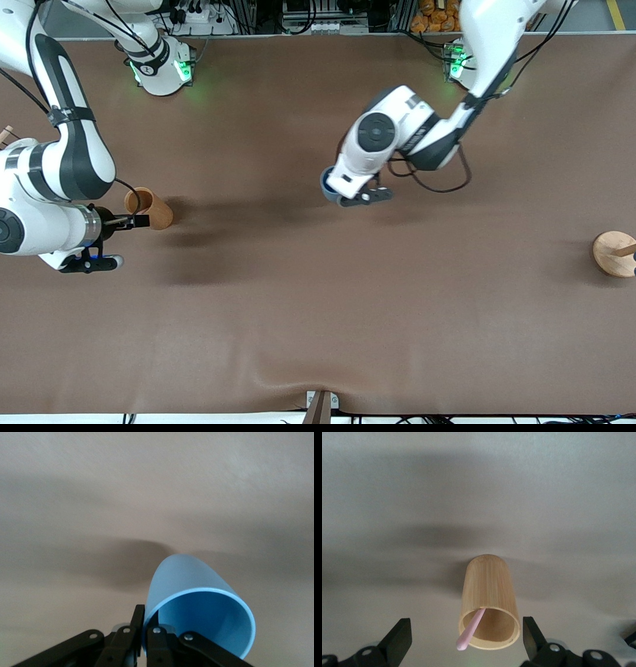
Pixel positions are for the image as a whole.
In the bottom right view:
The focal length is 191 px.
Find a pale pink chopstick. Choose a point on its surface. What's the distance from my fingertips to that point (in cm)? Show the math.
Where the fingertips would meet: pixel (467, 619), depth ≈ 16.4 cm
Pale pink chopstick: pixel (471, 631), depth ≈ 21.3 cm
Forward = object depth − fingertip depth = 21.3 − 16.4 = 4.9 cm
Right of the fingertips ≈ 0.1 cm
Down from the fingertips ≈ 3.1 cm
Total distance = √(forward² + right² + down²) = √(4.9² + 0.1² + 3.1²) = 5.8 cm
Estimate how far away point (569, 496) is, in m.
0.277
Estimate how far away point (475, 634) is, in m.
0.279
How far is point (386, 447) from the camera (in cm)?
25.4
